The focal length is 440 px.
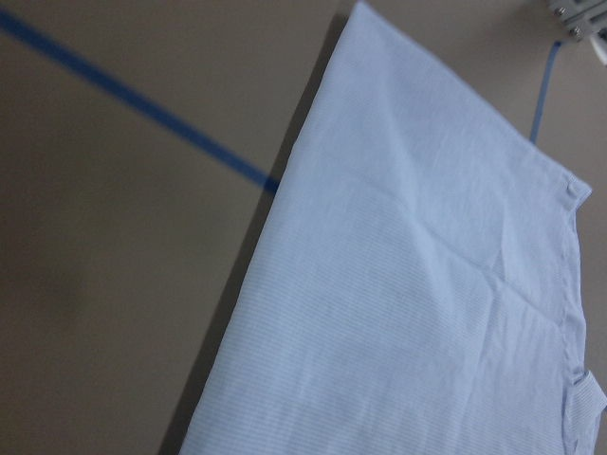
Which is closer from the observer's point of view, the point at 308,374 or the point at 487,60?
the point at 308,374

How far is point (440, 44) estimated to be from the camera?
0.380 metres

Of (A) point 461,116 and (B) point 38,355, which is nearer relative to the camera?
(B) point 38,355

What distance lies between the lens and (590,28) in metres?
0.484

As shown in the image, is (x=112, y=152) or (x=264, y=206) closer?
(x=112, y=152)

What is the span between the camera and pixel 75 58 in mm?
225

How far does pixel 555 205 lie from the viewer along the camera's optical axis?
0.430m

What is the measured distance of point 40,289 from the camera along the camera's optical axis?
0.664 feet

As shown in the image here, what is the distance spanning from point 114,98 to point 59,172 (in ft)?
0.161

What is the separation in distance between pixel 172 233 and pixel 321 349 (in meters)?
0.114

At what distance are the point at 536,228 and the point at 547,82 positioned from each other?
0.169 metres

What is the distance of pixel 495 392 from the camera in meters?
0.345

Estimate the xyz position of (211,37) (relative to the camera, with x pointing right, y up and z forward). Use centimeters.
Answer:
(-5.6, 11.7, 26.7)

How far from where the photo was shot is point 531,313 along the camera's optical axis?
37.9 cm

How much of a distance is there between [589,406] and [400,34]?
36.8 centimetres

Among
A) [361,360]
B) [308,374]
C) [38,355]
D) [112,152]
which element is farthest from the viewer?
[361,360]

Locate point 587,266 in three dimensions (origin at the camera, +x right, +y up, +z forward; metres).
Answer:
(0.288, -0.037, 0.447)

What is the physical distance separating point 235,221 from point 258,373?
8.7 centimetres

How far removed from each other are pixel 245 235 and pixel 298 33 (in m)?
0.148

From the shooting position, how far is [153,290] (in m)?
0.228

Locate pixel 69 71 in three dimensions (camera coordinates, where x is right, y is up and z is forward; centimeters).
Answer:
(-11.9, 8.0, 22.3)

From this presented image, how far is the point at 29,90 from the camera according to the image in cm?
21.2

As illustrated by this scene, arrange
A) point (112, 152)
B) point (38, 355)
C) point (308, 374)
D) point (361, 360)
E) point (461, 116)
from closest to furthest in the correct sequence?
1. point (38, 355)
2. point (112, 152)
3. point (308, 374)
4. point (361, 360)
5. point (461, 116)
